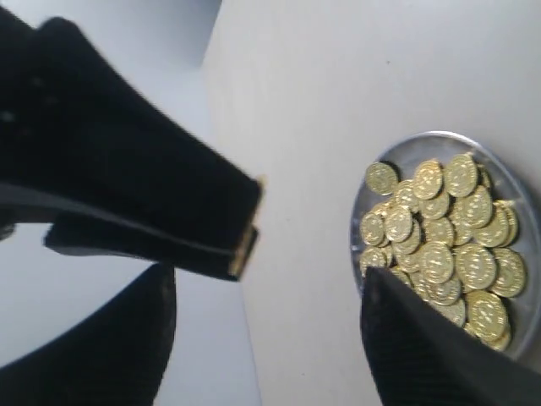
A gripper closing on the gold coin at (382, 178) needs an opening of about 3 cm.
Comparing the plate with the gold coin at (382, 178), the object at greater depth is the gold coin.
